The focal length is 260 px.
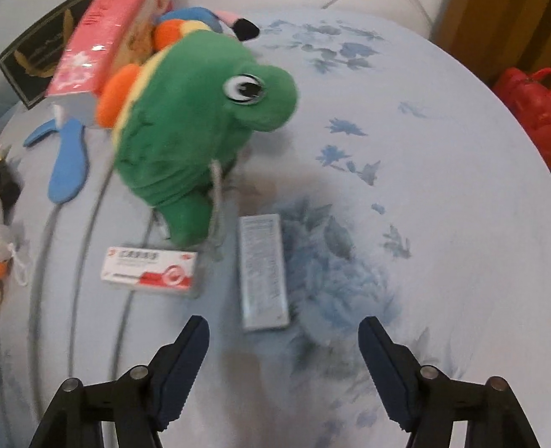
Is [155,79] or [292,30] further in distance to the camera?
[292,30]

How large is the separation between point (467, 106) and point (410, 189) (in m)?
0.21

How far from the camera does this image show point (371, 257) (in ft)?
0.56

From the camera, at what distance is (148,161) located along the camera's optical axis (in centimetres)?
12.4

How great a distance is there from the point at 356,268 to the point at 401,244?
41mm

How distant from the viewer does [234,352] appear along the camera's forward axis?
147mm

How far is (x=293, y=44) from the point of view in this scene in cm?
31.0

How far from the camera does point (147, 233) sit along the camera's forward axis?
0.18m

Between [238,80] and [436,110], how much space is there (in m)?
0.26

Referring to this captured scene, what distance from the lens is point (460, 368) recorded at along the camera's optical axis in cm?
13.0

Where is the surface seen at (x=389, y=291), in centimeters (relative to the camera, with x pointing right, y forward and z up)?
(7.7, 16.0, -4.4)

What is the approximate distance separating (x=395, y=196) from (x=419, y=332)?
0.11 meters

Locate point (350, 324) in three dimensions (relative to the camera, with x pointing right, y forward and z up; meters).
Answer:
(0.048, 0.152, -0.063)

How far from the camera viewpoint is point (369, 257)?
0.17 meters

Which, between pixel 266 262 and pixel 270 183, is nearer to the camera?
pixel 266 262

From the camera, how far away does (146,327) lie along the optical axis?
0.15 m

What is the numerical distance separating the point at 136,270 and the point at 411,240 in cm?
19.6

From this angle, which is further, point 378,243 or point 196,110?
point 378,243

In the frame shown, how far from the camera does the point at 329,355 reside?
0.14 m

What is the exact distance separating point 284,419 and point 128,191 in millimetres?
217

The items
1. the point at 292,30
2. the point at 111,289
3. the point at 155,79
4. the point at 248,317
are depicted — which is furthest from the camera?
the point at 292,30

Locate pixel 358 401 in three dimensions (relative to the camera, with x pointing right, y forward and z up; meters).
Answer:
(0.052, 0.129, -0.110)

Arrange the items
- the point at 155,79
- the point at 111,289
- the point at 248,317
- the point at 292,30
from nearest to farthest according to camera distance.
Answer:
the point at 155,79 < the point at 248,317 < the point at 111,289 < the point at 292,30
